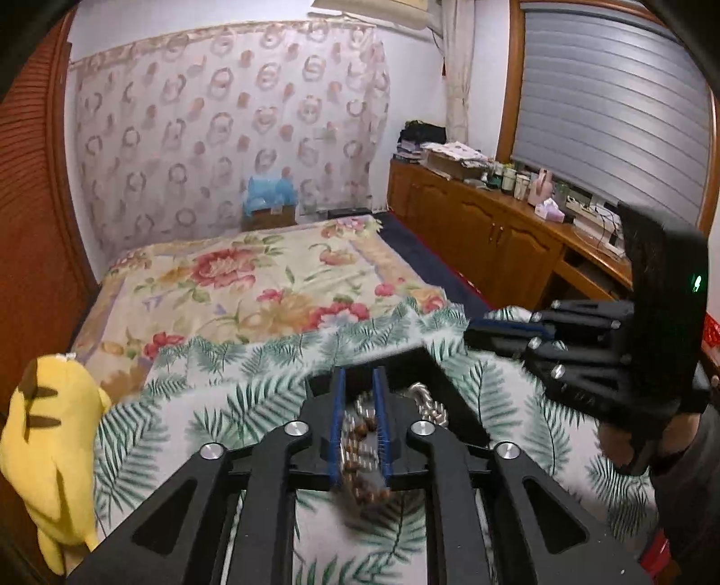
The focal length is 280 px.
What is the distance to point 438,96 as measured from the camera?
69.32 inches

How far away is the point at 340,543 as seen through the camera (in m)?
0.167

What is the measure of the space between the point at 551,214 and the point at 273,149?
1.771m

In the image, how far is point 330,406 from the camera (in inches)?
3.73

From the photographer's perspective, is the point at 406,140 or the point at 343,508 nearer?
the point at 343,508

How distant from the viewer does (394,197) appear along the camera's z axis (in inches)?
84.30

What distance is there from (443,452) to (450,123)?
2.252 metres

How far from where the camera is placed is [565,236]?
987 millimetres

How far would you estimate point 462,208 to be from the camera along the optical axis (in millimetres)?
1525

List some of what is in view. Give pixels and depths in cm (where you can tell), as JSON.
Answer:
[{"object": "silver chain", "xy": [428, 405]}, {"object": "yellow plush toy", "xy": [49, 450]}, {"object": "shuttered window", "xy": [607, 104]}, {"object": "bed", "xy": [252, 288], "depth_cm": 89.9}, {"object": "wooden counter", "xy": [495, 216], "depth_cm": 133.6}, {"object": "dark tray", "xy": [428, 365], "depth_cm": 27.4}]

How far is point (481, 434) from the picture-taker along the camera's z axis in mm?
206

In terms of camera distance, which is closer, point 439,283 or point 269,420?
point 269,420

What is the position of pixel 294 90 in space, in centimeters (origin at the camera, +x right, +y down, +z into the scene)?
(-44.4, -145.9, 141.2)

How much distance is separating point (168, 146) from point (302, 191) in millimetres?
1051

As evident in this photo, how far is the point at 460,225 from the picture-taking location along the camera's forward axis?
1579mm

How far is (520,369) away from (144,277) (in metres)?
1.211

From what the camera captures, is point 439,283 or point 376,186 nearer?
point 439,283

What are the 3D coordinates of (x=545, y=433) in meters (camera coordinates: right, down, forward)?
(0.224, 0.153, 0.253)
